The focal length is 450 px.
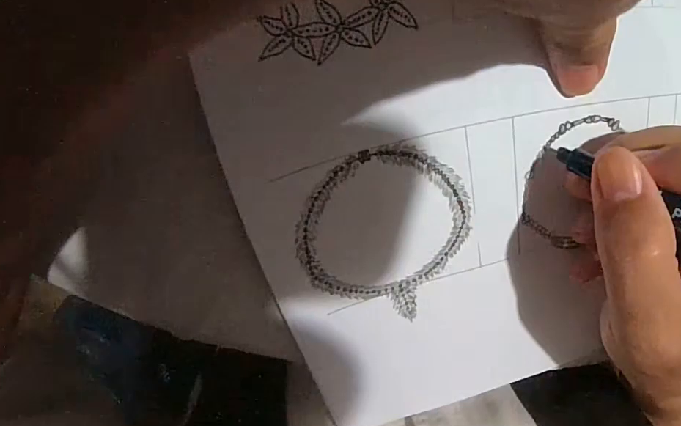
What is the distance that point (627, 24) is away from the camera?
0.12 meters

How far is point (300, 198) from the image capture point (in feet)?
0.45

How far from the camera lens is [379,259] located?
155mm

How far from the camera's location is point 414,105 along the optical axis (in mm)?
129

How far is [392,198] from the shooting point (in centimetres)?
14.4

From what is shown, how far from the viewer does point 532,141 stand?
0.14m

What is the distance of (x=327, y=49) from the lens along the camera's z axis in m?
0.12

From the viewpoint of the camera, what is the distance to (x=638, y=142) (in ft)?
0.38
